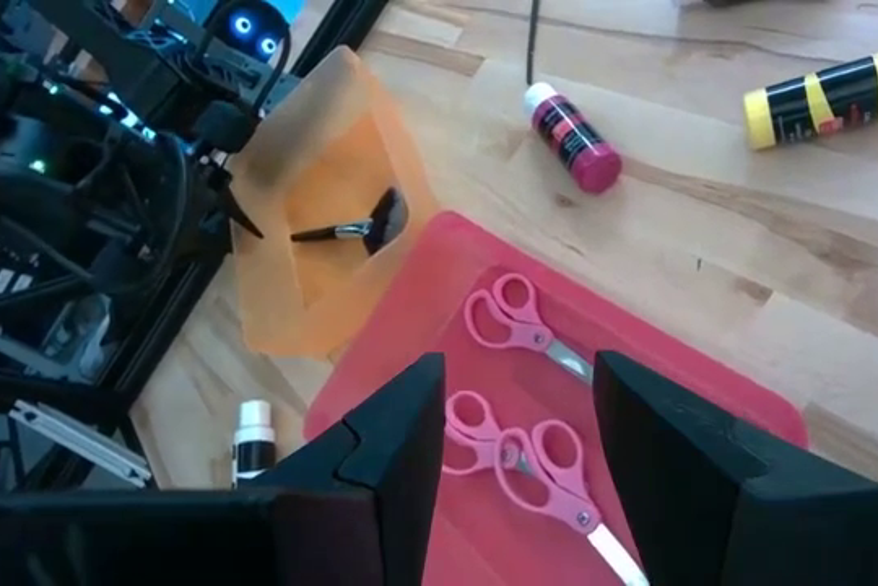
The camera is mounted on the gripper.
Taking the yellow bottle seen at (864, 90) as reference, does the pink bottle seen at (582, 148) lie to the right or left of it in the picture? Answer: Left
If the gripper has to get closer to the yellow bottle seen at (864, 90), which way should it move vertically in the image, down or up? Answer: Up
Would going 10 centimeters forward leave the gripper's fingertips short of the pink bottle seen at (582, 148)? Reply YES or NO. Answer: YES
